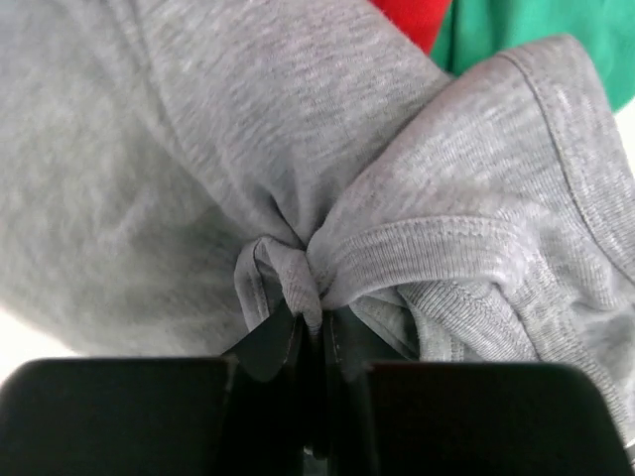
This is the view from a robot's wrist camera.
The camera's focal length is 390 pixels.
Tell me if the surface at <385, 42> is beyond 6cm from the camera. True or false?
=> true
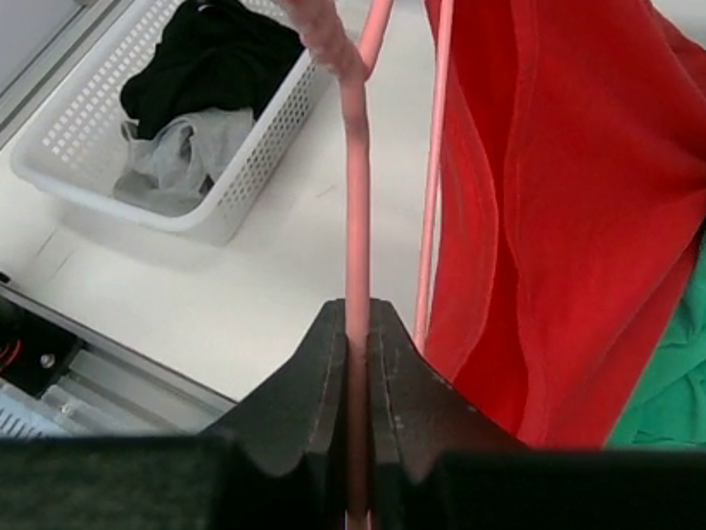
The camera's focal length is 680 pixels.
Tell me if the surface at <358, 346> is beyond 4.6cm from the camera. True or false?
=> true
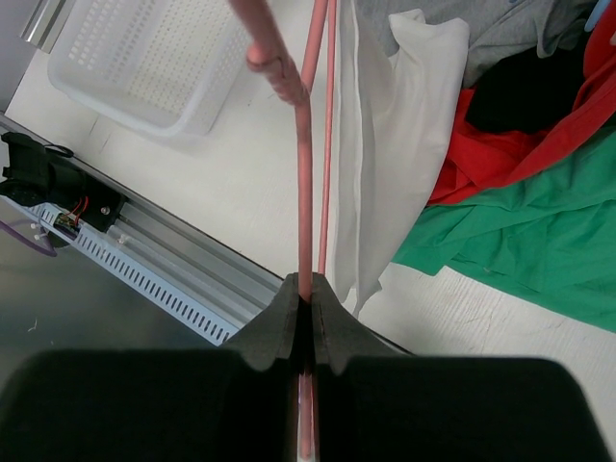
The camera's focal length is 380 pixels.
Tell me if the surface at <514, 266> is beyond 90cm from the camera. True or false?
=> false
